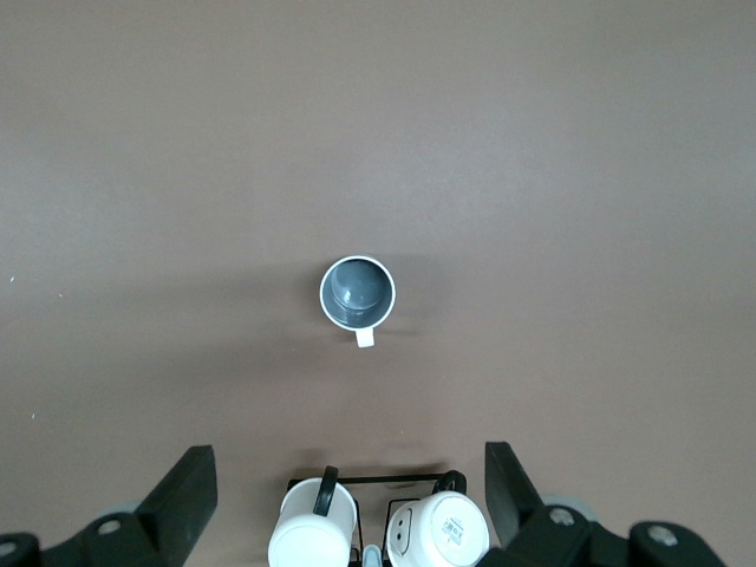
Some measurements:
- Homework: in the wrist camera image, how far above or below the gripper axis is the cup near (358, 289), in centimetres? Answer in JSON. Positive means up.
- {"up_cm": 0.3}
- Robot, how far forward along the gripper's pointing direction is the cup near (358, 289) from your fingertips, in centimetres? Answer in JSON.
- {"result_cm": 43.7}
